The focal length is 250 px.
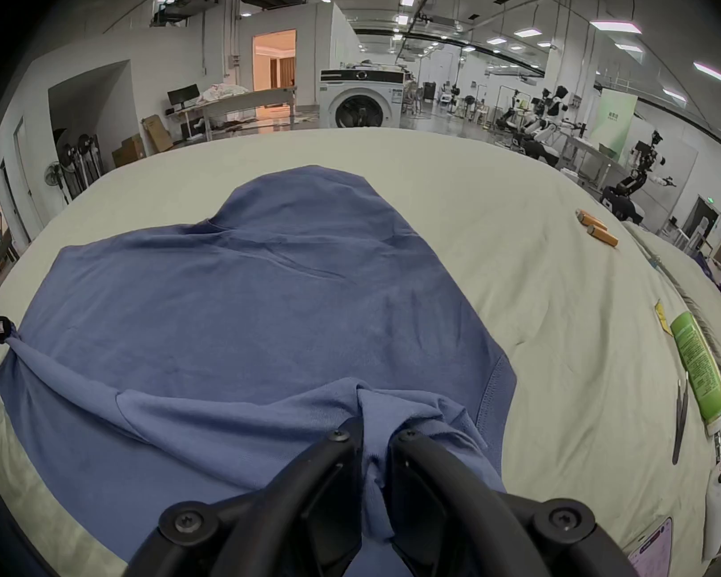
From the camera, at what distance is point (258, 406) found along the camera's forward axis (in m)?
0.101

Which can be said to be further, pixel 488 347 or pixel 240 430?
pixel 488 347

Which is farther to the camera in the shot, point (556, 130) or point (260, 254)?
point (556, 130)

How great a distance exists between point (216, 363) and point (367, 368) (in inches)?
4.19

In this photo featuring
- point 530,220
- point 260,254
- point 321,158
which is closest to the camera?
point 260,254

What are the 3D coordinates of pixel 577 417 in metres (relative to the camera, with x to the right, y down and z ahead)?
(0.154, 0.090, 0.118)

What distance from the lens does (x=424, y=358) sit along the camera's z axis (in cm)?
15.6

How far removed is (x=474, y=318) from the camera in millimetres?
165

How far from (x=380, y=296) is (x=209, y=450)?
0.510 ft

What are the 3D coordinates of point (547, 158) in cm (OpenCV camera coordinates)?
(314.4, -235.8, 320.8)

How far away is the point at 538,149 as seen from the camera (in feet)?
10.439

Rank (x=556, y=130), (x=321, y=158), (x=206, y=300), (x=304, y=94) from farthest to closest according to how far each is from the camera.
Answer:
(x=304, y=94), (x=556, y=130), (x=321, y=158), (x=206, y=300)

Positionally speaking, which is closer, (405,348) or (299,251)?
(405,348)

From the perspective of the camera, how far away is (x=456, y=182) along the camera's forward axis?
39.1 centimetres

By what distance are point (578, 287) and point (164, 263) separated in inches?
18.18

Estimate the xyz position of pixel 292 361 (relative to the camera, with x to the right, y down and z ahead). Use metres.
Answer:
(-0.046, 0.048, 0.159)

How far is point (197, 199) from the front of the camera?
34.5 cm

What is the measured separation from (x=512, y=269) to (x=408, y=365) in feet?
0.528

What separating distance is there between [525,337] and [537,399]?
0.053 m

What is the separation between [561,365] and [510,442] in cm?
8.3

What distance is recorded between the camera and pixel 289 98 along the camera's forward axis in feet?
5.126

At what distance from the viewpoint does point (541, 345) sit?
0.163 metres

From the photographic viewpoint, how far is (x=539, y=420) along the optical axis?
4.80 inches
